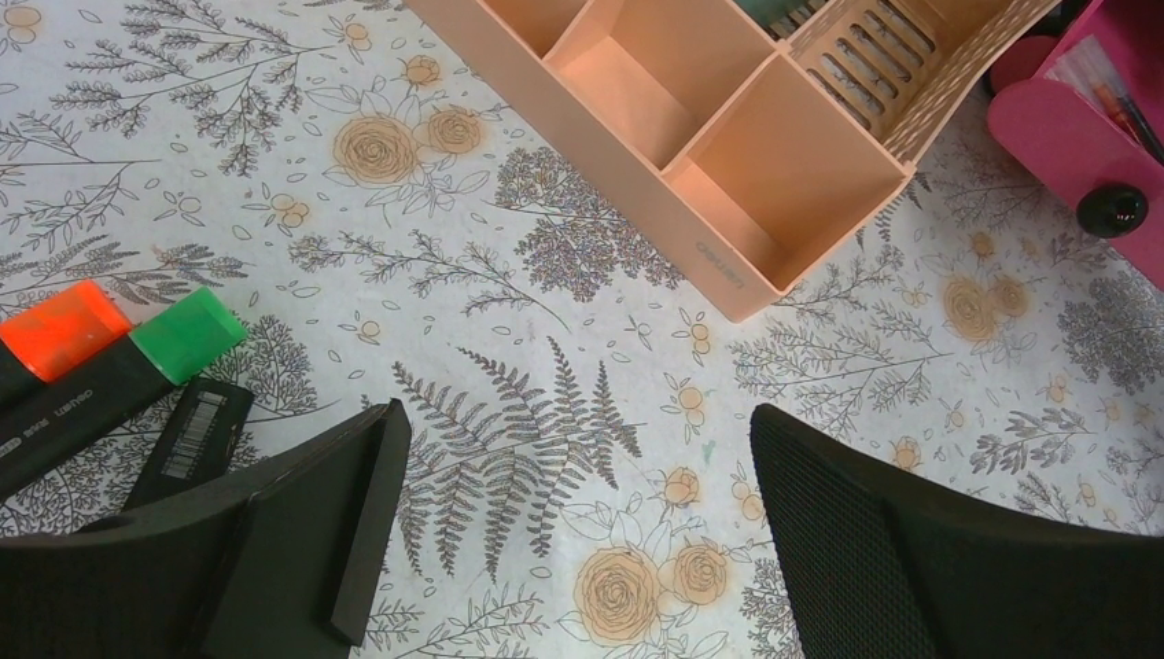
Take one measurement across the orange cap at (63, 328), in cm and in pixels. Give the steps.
True size ≈ 2.5 cm
Edge pixels: (46, 300), (83, 360)
Size in pixels = √((83 − 46)² + (360 − 300)²) = 70 px
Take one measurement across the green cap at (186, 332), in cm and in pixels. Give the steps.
True size ≈ 2.6 cm
Edge pixels: (168, 307), (209, 363)
Size in pixels = √((209 − 168)² + (363 − 307)²) = 69 px
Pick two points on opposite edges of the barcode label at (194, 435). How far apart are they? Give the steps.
True size ≈ 3.2 cm
Edge pixels: (174, 476), (215, 394)
Size in pixels = √((215 − 174)² + (476 − 394)²) = 92 px
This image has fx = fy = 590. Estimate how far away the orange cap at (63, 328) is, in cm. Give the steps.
Depth = focal length × true size / size in pixels = 590 × 2.5 / 70 = 21.1 cm
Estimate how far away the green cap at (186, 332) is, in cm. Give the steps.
Depth = focal length × true size / size in pixels = 590 × 2.6 / 69 = 22.2 cm
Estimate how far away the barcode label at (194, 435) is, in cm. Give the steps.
Depth = focal length × true size / size in pixels = 590 × 3.2 / 92 = 20.5 cm
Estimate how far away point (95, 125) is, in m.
0.25
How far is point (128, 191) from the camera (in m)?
0.25
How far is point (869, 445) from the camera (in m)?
0.32
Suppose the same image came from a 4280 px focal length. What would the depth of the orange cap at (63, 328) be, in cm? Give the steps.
Depth = focal length × true size / size in pixels = 4280 × 2.5 / 70 = 152.9 cm
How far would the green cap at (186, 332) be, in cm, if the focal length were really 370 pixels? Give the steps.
Depth = focal length × true size / size in pixels = 370 × 2.6 / 69 = 13.9 cm
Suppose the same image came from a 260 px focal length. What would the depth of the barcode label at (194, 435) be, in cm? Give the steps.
Depth = focal length × true size / size in pixels = 260 × 3.2 / 92 = 9.0 cm
